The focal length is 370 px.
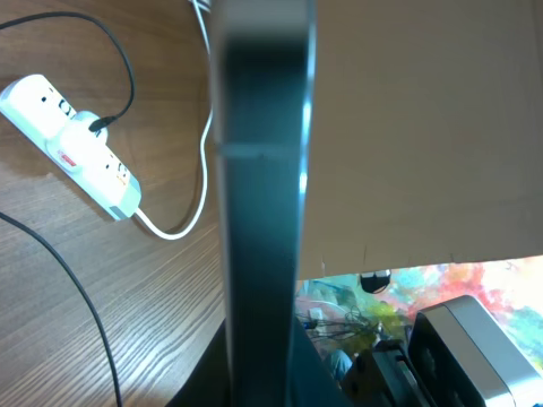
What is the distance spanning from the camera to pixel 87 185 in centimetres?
45.8

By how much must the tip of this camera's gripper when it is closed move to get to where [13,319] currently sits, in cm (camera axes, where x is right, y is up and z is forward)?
(-26.0, -8.4, 26.9)

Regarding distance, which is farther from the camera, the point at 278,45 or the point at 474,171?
the point at 474,171

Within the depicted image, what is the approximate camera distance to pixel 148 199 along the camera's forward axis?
0.577m

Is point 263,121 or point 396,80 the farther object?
point 396,80

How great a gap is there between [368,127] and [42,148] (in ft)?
2.248

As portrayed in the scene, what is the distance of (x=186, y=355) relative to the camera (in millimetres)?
603

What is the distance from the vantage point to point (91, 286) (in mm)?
455

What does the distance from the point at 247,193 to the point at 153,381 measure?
56.8 cm

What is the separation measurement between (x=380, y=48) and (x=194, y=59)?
41.3cm

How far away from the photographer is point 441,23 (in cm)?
77.1

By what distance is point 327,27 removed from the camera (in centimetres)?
84.6

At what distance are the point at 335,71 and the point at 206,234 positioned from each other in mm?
488

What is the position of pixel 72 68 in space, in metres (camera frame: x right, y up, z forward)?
(-0.265, 0.181, 0.481)

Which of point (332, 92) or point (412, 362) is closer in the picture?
point (412, 362)

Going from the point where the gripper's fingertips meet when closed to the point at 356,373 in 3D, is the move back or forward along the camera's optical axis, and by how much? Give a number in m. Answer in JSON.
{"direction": "forward", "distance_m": 0.100}

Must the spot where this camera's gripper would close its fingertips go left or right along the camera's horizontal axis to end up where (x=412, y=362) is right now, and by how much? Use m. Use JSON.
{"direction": "right", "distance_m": 0.069}

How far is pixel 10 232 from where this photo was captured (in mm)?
375

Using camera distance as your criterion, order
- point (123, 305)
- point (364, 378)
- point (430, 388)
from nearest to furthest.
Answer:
point (430, 388) → point (364, 378) → point (123, 305)

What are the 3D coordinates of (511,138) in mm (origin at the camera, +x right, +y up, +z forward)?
(515, 140, 791)

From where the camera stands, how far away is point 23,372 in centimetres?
36.4

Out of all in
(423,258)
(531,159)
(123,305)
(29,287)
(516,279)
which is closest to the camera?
(29,287)

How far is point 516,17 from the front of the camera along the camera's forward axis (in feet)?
2.401

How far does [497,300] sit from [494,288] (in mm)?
79

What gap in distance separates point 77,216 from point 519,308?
2593 millimetres

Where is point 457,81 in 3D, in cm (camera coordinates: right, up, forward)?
(40.0, 26.2, 79.3)

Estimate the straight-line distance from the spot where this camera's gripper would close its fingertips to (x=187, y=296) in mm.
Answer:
567
